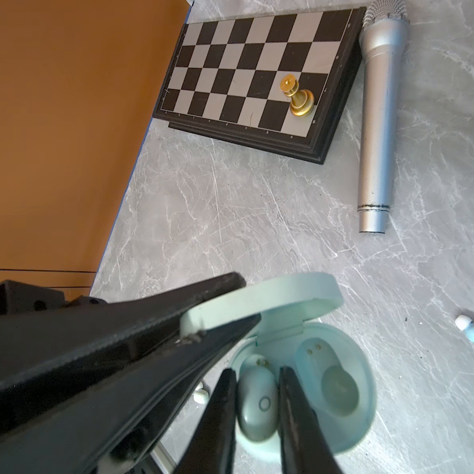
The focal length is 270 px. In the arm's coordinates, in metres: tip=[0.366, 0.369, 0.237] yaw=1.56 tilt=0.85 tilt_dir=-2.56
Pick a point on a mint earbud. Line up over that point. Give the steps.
Mint earbud: at (258, 406)
Where the gripper would land: (254, 380)
Offset right in the picture ≈ 0.004 m
Offset up in the picture ≈ -0.006 m
Picture right, in the arm's axes = (cos(yaw), sin(yaw)) = (cos(1.56), sin(1.56)) = (0.011, 1.000)
Picture up, in the arm's axes = (-sin(yaw), cos(yaw)) = (-1.000, 0.011)
Move = offset right * picture right + offset up * picture up = 0.004 * (0.011, 1.000) + (-0.006) * (-1.000, 0.011) = (0.006, 0.004) m
Goal = tip + move = (0.366, 0.369) + (0.006, 0.004) = (0.372, 0.373) m
Length of the move = sqrt(0.006^2 + 0.004^2) = 0.007 m
Already lined up (within 0.02 m)? 0.007 < 0.02, so yes
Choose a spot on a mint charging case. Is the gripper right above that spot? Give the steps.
Mint charging case: at (365, 394)
Where the gripper would land: (254, 380)
Offset right in the picture ≈ 0.034 m
Offset up in the picture ≈ -0.003 m
Picture right, in the arm's axes = (cos(yaw), sin(yaw)) = (cos(1.56), sin(1.56)) = (0.011, 1.000)
Picture up, in the arm's axes = (-sin(yaw), cos(yaw)) = (-1.000, 0.011)
Move = offset right * picture right + offset up * picture up = 0.034 * (0.011, 1.000) + (-0.003) * (-1.000, 0.011) = (0.003, 0.034) m
Goal = tip + move = (0.366, 0.369) + (0.003, 0.034) = (0.369, 0.403) m
Length of the move = sqrt(0.003^2 + 0.034^2) = 0.034 m
Lined up (within 0.02 m)? 0.034 >= 0.02, so no
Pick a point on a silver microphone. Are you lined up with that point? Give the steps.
Silver microphone: at (377, 123)
Where the gripper would land: (254, 380)
Offset right in the picture ≈ 0.032 m
Offset up in the picture ≈ 0.184 m
Picture right, in the arm's axes = (cos(yaw), sin(yaw)) = (cos(1.56), sin(1.56)) = (0.011, 1.000)
Picture up, in the arm's axes = (-sin(yaw), cos(yaw)) = (-1.000, 0.011)
Move = offset right * picture right + offset up * picture up = 0.032 * (0.011, 1.000) + 0.184 * (-1.000, 0.011) = (-0.184, 0.034) m
Goal = tip + move = (0.366, 0.369) + (-0.184, 0.034) = (0.182, 0.403) m
Length of the move = sqrt((-0.184)^2 + 0.034^2) = 0.187 m
Lined up (within 0.02 m)? 0.187 >= 0.02, so no
